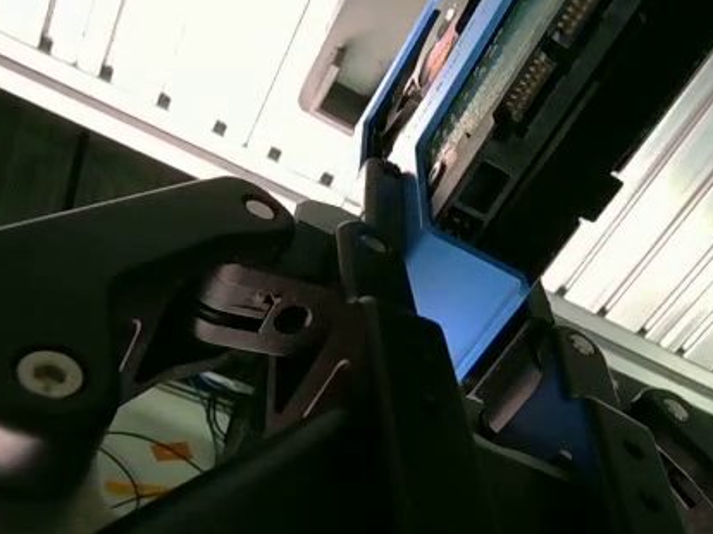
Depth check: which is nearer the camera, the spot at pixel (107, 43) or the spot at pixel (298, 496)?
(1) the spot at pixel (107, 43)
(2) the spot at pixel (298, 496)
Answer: 2
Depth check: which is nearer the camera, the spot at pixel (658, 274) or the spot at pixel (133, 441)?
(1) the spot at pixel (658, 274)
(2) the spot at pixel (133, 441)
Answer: 1
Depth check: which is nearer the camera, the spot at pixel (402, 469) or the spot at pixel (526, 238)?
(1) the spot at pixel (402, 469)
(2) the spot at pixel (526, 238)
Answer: 1
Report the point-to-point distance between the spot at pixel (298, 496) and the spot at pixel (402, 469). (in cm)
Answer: 1 cm
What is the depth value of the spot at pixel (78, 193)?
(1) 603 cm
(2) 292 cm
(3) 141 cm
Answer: 3
